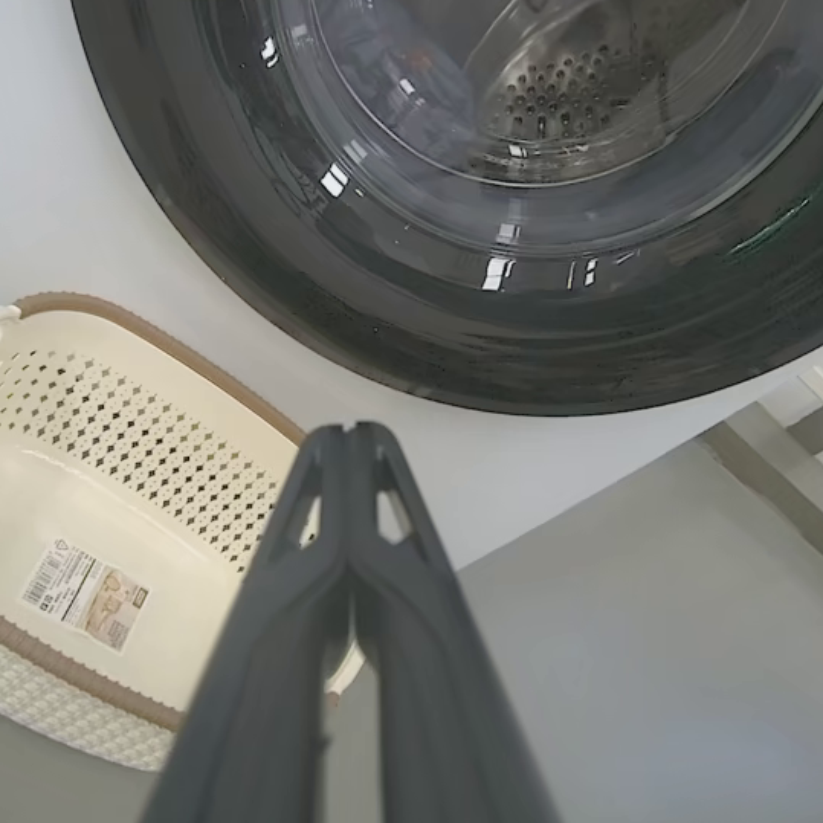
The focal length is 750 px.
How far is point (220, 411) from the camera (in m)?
0.52
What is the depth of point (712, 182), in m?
0.39
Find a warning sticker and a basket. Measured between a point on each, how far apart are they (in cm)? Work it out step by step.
Warning sticker: pixel (84, 590), depth ≈ 48.3 cm
Basket: pixel (77, 463), depth ≈ 53.0 cm
Difference across the image ≈ 7.7 cm
Depth difference = 53.0 − 48.3 = 4.7 cm
Distance = √(difference across the image² + depth difference²) = √(7.7² + 4.7²) = 9.0 cm
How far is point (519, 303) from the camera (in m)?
0.42
